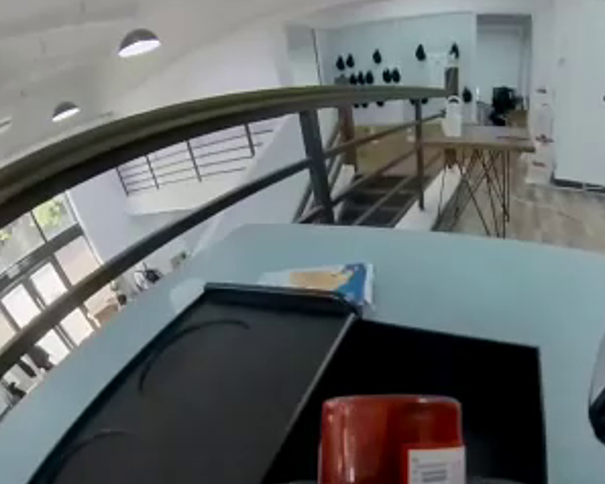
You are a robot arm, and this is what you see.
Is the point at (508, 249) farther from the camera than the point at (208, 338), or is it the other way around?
the point at (508, 249)
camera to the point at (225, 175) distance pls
5162 mm
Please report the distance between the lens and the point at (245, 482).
107 mm
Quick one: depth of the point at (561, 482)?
100 mm
